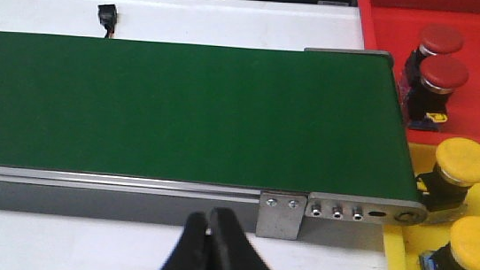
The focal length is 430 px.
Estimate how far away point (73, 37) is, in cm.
40.9
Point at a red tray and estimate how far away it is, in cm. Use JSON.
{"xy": [398, 5], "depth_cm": 53.4}
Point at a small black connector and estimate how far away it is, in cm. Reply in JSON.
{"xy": [107, 11], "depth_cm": 52.3}
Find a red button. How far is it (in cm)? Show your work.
Pixel: (442, 39)
Opposite edges: (421, 38), (462, 38)
Size in pixels = 462 - 421 = 41 px
Real size ~ 3.6 cm
Distance = focal length * real size / size in pixels = 430 * 3.6 / 41 = 37.8 cm
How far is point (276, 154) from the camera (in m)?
0.32
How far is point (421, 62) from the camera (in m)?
0.37
